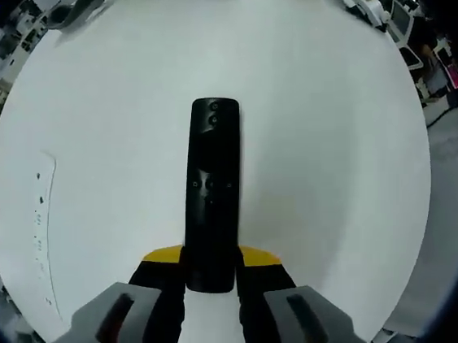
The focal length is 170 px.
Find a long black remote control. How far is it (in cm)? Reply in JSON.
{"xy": [210, 249], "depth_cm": 10.3}
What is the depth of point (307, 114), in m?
0.139
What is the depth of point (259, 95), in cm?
14.5
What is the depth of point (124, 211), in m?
0.134
